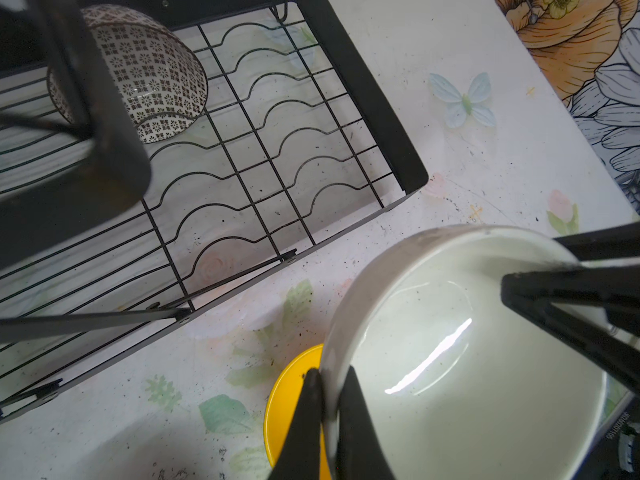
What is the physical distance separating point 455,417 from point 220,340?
217mm

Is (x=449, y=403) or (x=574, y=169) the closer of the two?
(x=449, y=403)

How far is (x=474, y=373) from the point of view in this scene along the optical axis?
135mm

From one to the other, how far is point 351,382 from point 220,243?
23.7 cm

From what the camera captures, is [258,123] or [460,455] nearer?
[460,455]

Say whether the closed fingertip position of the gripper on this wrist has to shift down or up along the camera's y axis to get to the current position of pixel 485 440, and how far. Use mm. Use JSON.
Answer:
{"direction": "down", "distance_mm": 40}

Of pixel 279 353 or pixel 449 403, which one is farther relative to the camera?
pixel 279 353

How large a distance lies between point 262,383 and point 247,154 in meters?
0.23

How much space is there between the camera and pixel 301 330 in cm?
28.8

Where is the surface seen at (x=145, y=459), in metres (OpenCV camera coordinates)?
(-0.153, 0.181, 0.249)

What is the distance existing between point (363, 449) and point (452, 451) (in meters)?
0.10

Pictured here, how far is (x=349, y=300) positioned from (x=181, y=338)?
238 millimetres

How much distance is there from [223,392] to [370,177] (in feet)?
0.88

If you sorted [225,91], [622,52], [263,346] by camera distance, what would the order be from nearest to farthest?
[263,346] < [225,91] < [622,52]

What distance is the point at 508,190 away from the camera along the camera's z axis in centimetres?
36.2

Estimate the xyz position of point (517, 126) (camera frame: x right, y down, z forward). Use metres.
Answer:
(0.295, -0.159, 0.385)

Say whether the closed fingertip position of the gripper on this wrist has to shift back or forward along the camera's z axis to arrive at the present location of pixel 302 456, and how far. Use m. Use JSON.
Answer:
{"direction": "back", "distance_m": 0.036}

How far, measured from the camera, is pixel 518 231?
3.31 inches

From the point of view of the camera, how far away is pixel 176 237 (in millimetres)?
281

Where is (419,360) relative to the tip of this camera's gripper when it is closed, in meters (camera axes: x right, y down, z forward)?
(0.048, 0.009, 0.041)

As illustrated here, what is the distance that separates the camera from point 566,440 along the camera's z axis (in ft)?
0.37

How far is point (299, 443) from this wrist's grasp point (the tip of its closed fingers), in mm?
34

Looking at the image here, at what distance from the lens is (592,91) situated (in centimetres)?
42.6

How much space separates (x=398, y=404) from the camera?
135mm

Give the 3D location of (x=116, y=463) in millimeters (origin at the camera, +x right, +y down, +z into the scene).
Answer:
(-175, 180, 246)

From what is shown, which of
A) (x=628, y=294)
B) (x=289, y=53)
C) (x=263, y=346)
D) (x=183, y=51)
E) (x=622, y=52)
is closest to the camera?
(x=628, y=294)

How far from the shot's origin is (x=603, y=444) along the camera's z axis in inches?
12.29
